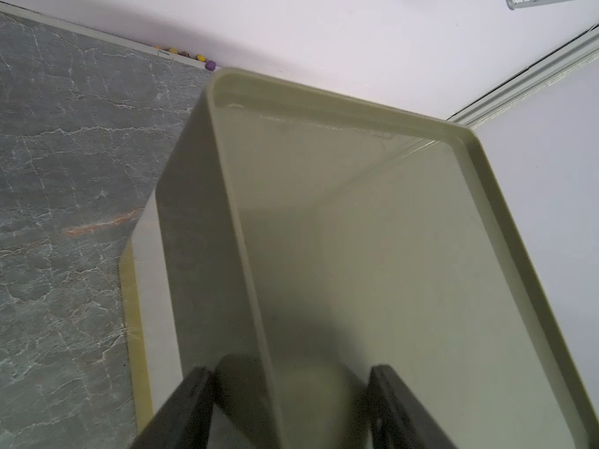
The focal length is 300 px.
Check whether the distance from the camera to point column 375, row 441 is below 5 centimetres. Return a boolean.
false
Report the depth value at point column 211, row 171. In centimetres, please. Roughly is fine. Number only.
9
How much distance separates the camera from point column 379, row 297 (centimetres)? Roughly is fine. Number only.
12
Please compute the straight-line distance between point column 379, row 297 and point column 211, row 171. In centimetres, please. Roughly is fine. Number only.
8
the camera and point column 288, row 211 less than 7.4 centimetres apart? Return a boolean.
false
